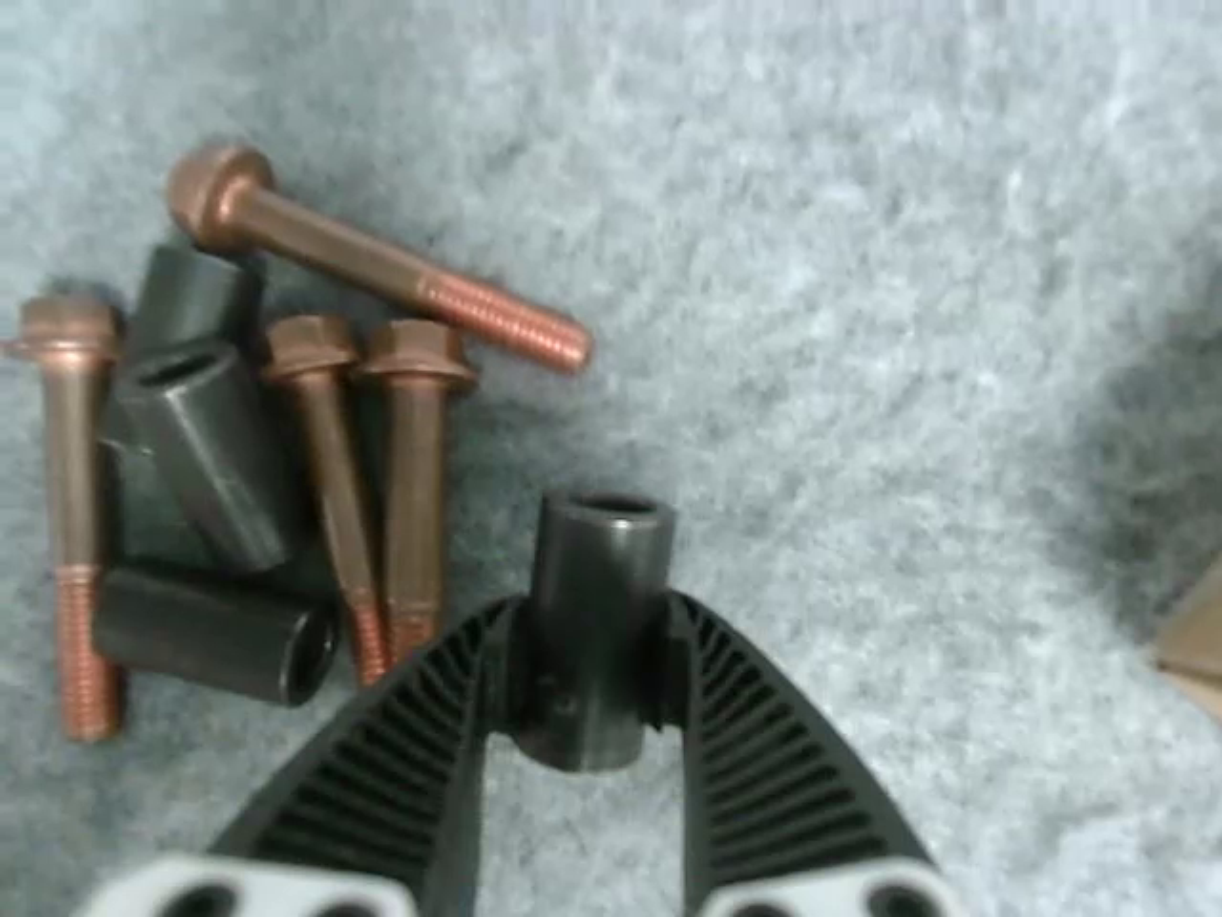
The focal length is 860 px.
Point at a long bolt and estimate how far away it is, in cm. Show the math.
Pixel: (226, 205)
Endpoints: (169, 177), (523, 300)
Apparent span = √((523 − 169)² + (300 − 177)²) = 375 px
Physical span ≈ 6.0 cm
Distance = focal length × physical span ÷ apparent span = 860 × 6.0 ÷ 375 = 13.8 cm
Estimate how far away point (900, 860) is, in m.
0.078
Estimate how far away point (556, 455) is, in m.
0.148
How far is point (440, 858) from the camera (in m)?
0.081
